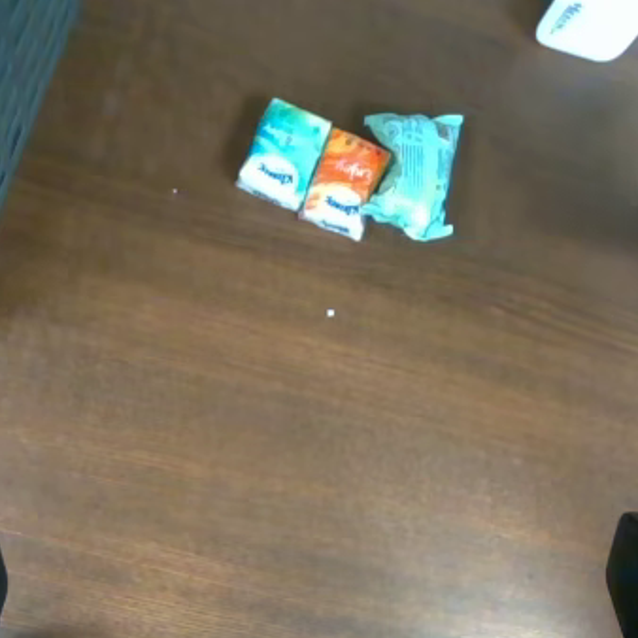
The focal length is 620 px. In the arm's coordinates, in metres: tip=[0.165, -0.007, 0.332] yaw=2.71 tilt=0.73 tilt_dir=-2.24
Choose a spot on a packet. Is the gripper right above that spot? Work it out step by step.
Packet: pixel (353, 163)
Spot straight below the gripper: (206, 505)
Gap right in the image ≈ 0.097 m
Gap up in the image ≈ 0.253 m
Image right, in the arm's axes = (cos(yaw), sin(yaw)) = (cos(2.71), sin(2.71)) = (-0.908, 0.418)
Image up, in the arm's axes = (-sin(yaw), cos(yaw)) = (-0.418, -0.908)
Move = gap right × image right + gap up × image up = 0.097 × (-0.908, 0.418) + 0.253 × (-0.418, -0.908) = (-0.194, -0.189) m
Goal = tip + move = (0.165, -0.007) + (-0.194, -0.189) = (-0.029, -0.196) m
Length of the move = √((-0.194)² + (-0.189)²) = 0.271 m
Lined up (within 0.02 m)? 0.271 ≥ 0.02, so no
